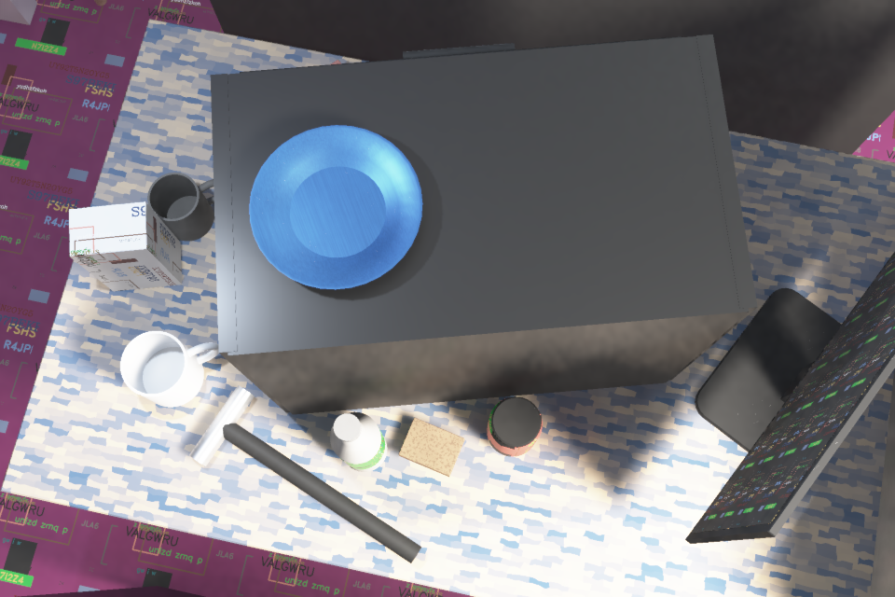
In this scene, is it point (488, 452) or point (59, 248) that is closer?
point (488, 452)

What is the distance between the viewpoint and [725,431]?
53.67 inches

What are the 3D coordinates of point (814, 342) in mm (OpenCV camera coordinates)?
(494, 60, 1392)

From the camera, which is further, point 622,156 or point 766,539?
point 766,539

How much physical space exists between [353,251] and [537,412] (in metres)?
0.382

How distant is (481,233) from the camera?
1.017 m

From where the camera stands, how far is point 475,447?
4.496 feet

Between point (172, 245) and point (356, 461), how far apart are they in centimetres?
40.8

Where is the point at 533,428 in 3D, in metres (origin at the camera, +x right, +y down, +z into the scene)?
(0.106, 0.160, 1.269)

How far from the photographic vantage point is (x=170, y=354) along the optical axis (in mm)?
1400

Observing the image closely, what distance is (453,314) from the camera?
997 mm

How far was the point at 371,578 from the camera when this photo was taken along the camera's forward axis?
2224 millimetres

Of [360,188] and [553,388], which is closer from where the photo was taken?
[360,188]

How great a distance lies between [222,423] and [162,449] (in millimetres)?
93

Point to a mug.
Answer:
[164,367]

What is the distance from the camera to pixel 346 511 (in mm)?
1326

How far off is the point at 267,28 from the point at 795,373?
1093 millimetres

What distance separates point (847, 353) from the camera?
1.125 metres
